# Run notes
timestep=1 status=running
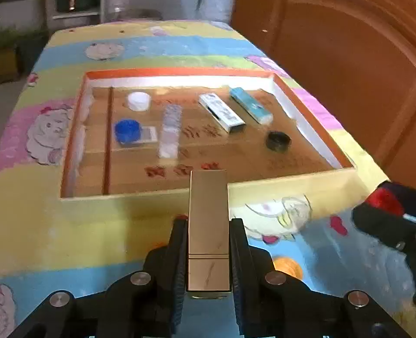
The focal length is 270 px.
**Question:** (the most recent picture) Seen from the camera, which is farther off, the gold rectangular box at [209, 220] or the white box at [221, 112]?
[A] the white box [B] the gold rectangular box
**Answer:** A

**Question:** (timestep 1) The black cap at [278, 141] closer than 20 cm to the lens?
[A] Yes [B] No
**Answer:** B

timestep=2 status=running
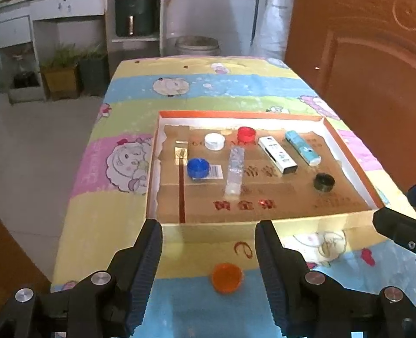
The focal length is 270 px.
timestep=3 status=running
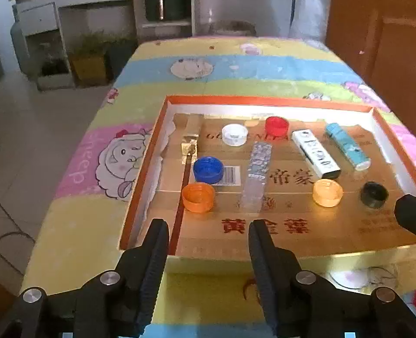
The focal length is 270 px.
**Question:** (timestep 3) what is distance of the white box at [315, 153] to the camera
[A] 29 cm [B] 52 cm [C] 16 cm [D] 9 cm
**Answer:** A

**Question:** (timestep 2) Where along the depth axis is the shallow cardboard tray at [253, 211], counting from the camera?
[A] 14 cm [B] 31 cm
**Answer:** B

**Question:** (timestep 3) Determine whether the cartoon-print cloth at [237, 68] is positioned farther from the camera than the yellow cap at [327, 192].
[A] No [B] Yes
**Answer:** B

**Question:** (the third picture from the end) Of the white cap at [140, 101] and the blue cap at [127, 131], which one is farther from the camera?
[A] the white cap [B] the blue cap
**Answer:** A

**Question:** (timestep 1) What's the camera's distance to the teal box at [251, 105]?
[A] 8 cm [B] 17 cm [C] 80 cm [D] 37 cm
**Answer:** D

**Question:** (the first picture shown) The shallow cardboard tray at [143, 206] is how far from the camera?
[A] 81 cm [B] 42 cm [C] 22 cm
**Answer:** C

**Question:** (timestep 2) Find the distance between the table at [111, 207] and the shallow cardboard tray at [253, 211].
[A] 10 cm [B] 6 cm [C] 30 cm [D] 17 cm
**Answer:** D

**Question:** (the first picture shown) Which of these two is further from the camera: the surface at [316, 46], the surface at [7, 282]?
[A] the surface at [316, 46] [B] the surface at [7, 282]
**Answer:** A

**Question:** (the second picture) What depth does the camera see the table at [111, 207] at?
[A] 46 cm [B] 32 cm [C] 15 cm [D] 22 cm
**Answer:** B

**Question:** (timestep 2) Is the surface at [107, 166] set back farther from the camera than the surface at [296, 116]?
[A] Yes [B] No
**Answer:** B

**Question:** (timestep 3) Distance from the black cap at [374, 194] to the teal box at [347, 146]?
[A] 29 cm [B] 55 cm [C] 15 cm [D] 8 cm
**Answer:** D

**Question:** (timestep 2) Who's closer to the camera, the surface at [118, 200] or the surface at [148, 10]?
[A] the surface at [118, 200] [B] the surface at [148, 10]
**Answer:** A

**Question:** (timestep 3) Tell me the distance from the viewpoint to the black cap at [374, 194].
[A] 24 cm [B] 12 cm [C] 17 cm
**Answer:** A

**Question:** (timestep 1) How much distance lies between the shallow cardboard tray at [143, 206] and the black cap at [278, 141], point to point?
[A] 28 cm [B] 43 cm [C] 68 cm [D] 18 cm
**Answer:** D

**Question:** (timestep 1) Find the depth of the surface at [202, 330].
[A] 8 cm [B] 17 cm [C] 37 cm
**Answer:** B

